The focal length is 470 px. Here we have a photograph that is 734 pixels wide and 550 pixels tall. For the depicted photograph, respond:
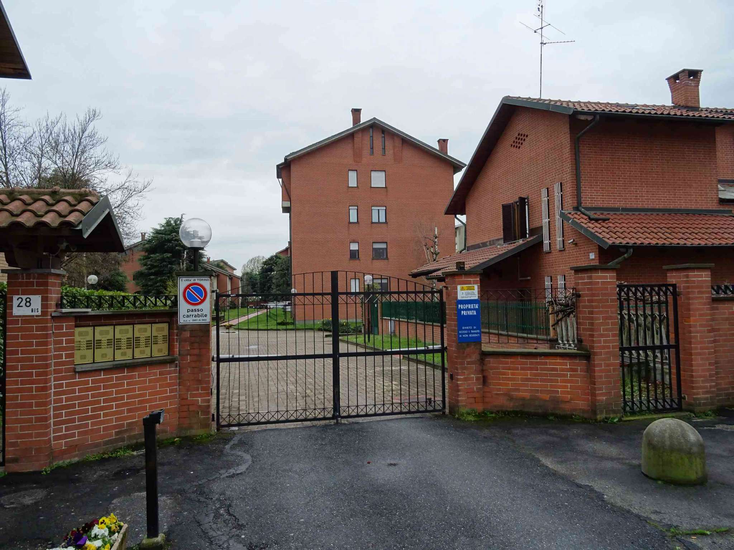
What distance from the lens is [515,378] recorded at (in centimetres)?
738

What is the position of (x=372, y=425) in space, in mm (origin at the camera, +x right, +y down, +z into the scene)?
(84, 2271, 7098)

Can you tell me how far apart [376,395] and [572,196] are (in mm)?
8031

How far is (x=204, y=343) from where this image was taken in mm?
6469

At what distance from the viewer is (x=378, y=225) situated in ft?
115

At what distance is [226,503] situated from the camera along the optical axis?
14.7 feet

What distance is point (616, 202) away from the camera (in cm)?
1333

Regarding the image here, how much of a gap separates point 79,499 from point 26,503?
1.47 ft

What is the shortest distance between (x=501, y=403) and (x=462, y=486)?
2807 millimetres

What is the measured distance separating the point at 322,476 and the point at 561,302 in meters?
6.40

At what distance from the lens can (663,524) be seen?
4.02 meters

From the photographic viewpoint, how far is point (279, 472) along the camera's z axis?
527 cm

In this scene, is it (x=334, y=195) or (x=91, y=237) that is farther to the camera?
(x=334, y=195)

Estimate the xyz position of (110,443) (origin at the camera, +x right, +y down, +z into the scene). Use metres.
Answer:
(-3.19, 2.10, 5.84)

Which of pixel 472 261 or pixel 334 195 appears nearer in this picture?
pixel 472 261

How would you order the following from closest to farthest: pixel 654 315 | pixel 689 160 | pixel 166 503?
1. pixel 166 503
2. pixel 654 315
3. pixel 689 160

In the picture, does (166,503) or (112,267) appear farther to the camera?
(112,267)

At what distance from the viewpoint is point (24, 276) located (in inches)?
208

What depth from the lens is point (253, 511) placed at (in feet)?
14.2

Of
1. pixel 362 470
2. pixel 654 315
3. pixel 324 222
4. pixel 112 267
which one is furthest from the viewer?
pixel 324 222

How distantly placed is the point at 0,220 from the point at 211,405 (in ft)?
11.4

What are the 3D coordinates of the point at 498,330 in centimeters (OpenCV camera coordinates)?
(333, 141, 1192)

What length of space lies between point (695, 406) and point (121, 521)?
7940 millimetres
